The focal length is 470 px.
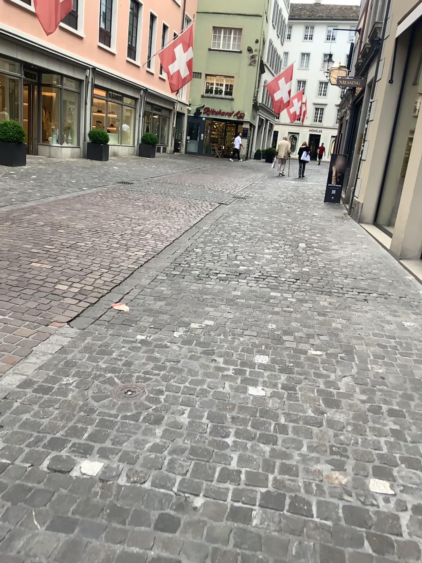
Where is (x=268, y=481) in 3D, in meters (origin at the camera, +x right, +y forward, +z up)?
(0.24, 1.90, -0.84)

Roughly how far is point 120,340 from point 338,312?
1.88 metres

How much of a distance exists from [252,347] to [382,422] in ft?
3.34

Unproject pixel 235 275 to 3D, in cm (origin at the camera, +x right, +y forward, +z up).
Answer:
(26, 480, 0)

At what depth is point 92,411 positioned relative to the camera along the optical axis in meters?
2.27

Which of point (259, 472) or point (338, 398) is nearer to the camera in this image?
point (259, 472)

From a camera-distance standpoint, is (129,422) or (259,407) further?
(259,407)

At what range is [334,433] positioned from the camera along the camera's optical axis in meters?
2.25

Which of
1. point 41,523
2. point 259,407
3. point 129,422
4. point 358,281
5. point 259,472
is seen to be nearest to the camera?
point 41,523

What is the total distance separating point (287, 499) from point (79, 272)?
3108mm

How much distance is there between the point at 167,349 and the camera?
3.02 meters

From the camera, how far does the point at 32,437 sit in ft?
6.75

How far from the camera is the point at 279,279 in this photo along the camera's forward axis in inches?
187

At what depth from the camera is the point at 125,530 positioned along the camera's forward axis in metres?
1.61

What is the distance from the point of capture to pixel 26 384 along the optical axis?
8.13ft

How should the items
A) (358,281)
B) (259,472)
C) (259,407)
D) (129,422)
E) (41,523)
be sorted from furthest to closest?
(358,281) > (259,407) > (129,422) > (259,472) > (41,523)

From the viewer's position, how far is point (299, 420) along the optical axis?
7.66 ft

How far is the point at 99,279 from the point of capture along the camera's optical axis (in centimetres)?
428

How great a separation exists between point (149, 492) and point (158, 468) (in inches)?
5.5

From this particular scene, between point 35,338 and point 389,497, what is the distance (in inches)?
87.2

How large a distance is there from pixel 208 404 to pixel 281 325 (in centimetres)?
134

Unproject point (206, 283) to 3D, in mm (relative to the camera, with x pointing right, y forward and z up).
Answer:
(-34, 4480, -80)
